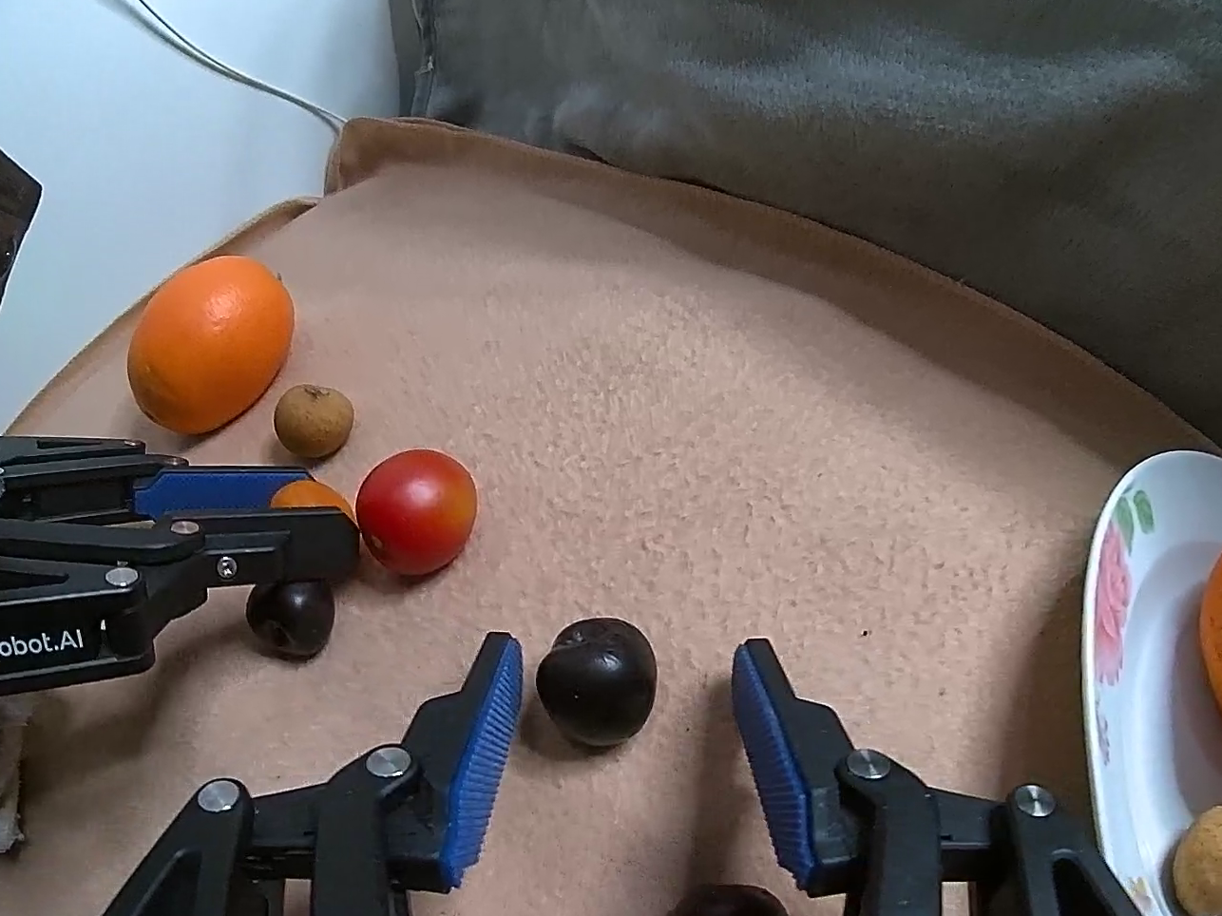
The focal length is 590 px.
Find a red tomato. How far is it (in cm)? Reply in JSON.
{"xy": [418, 501], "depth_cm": 13.6}
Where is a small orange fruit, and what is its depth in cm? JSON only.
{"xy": [213, 338], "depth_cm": 16.6}
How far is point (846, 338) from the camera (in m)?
0.188
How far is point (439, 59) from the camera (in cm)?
27.0
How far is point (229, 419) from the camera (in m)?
0.189
